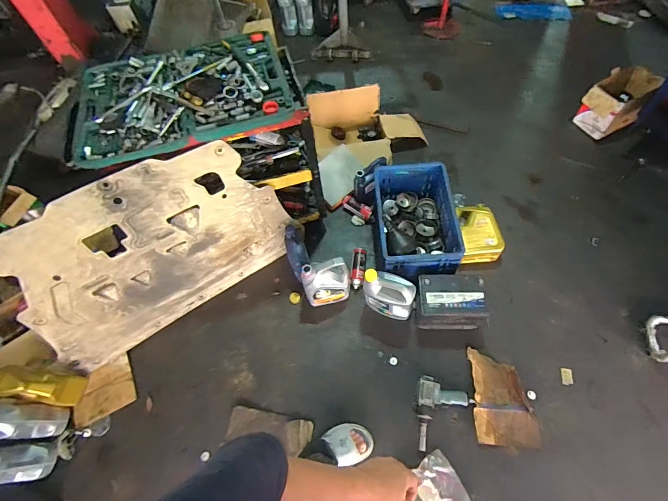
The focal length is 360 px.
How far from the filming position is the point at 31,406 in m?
1.381

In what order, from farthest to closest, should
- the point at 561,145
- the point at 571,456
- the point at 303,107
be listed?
1. the point at 561,145
2. the point at 571,456
3. the point at 303,107

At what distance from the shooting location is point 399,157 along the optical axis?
1.963 metres

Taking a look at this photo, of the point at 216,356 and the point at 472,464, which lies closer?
the point at 472,464

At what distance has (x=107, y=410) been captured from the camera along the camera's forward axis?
4.979 feet

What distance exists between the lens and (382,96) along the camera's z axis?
2.286 metres

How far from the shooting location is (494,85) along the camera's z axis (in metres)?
2.352

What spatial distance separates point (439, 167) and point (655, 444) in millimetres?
1341

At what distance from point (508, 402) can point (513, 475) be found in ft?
0.783

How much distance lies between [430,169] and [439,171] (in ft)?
0.143

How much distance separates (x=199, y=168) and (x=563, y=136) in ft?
7.157

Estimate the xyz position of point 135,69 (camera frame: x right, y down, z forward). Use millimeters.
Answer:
(-680, -627, 1246)

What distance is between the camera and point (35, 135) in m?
1.824

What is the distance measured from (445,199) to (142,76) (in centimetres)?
126.0

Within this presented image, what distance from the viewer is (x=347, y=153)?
6.100 feet

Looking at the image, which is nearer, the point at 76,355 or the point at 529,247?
the point at 76,355

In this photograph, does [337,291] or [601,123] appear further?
[601,123]

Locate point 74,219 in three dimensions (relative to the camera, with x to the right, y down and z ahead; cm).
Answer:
(-77.5, -9.4, 111.0)

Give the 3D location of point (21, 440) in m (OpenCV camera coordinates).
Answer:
(-1.132, 0.687, 1.386)

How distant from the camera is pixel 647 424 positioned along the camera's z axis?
4.413 feet

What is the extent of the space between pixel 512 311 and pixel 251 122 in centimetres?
131.0

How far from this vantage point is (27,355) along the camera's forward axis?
4.962ft

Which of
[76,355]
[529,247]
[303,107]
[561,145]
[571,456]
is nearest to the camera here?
[303,107]
